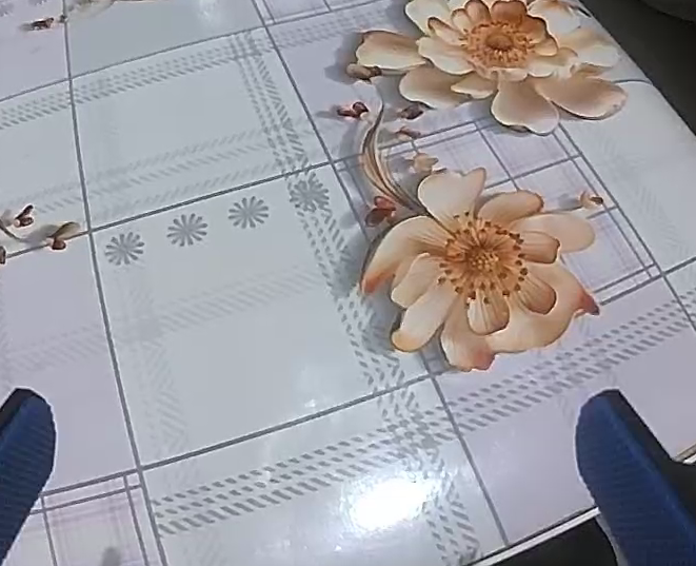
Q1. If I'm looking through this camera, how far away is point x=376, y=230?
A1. 24.1 centimetres

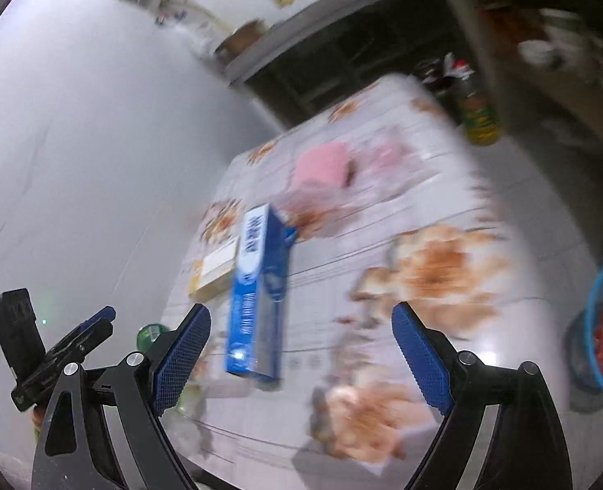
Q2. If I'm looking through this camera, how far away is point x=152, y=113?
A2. 58.1 centimetres

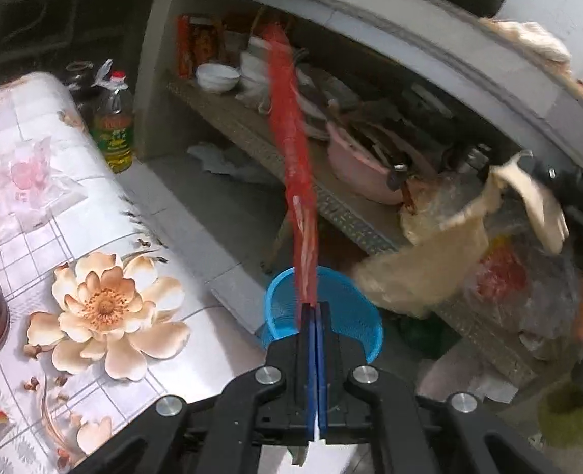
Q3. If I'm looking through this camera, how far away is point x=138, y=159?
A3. 105.0 centimetres

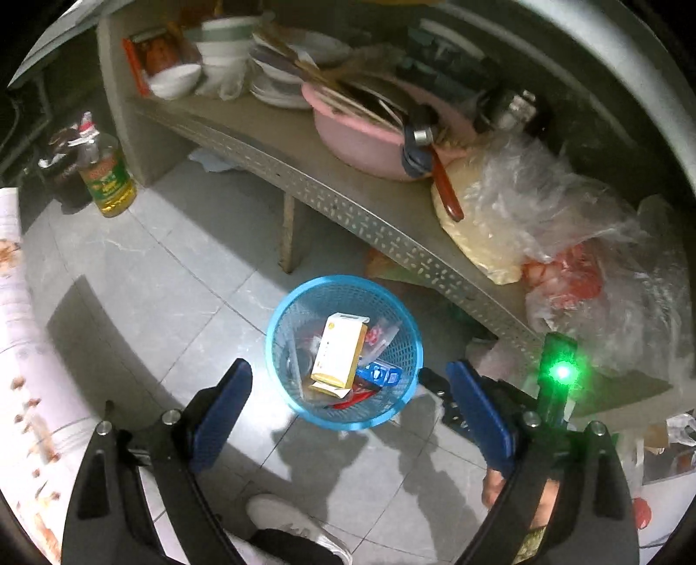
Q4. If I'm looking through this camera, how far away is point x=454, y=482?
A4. 52.9 centimetres

